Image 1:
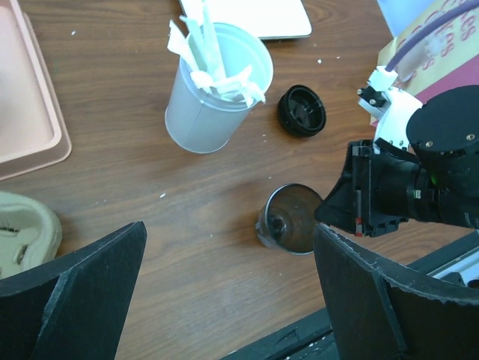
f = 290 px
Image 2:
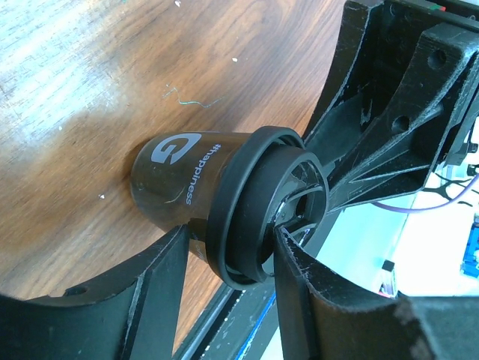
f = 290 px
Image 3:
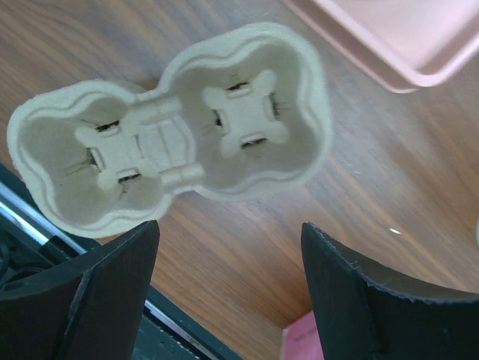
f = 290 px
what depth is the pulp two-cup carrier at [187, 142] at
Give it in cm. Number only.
19.1

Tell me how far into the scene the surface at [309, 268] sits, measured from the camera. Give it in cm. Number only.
13.0

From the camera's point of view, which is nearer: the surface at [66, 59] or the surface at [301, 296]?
surface at [66, 59]

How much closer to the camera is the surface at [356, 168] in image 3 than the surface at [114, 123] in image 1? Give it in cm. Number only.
14.4

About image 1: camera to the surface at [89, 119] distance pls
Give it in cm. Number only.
39.7

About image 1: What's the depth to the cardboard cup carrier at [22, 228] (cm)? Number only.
31.0

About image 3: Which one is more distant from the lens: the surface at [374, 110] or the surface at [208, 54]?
surface at [374, 110]

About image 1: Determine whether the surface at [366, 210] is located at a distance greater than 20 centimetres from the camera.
Yes

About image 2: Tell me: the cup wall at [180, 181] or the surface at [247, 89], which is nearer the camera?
cup wall at [180, 181]

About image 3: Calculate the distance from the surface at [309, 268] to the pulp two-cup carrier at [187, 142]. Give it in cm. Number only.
11.1

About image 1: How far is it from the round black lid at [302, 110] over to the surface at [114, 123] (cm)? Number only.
31.5

